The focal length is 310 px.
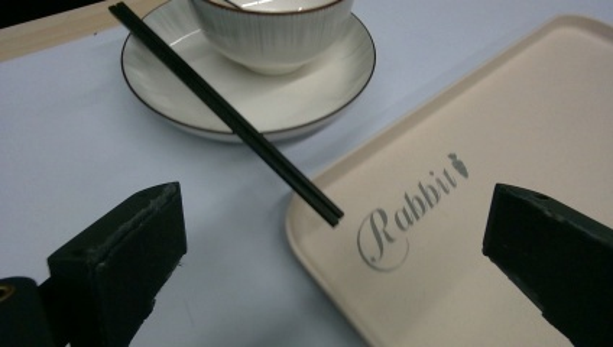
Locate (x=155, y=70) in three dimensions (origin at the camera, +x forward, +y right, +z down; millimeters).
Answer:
(231, -112, -77)

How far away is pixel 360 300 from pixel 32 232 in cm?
18.7

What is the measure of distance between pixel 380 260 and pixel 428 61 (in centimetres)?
19.9

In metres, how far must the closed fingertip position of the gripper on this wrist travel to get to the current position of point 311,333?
0.082

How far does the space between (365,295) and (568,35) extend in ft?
1.124

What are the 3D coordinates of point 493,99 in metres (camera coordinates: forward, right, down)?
(0.254, 0.152, -0.061)

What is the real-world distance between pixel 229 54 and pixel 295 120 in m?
0.062

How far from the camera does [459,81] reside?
0.249 m

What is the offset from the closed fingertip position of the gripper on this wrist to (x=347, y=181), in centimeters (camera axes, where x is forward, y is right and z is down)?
(8.9, 1.7, -0.3)

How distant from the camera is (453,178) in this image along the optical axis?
0.208 meters

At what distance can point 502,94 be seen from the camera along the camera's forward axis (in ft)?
0.844

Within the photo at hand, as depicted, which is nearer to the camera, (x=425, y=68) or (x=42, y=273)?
(x=42, y=273)

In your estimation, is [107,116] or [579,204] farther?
[107,116]

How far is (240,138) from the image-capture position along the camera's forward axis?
17.9 cm

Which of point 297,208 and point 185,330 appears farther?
point 297,208

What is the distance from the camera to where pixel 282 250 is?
17.6cm

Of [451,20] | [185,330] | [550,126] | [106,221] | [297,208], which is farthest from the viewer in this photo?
[451,20]

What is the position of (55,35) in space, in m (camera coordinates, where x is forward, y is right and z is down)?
(0.306, -0.246, -0.136)

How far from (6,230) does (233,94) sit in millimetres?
157

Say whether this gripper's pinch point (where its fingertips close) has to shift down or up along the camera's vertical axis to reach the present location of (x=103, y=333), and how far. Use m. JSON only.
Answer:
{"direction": "down", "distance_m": 0.022}

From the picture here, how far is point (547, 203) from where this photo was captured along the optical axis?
0.077 meters

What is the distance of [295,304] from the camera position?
16.1 centimetres

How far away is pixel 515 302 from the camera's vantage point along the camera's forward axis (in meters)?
0.165

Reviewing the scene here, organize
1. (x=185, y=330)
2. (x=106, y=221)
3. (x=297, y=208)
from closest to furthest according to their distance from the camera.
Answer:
(x=106, y=221) < (x=185, y=330) < (x=297, y=208)

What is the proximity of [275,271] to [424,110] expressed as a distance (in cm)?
15.7

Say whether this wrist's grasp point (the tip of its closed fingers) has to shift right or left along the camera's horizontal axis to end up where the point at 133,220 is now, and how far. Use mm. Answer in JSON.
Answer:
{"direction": "left", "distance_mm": 46}

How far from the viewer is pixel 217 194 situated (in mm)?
195
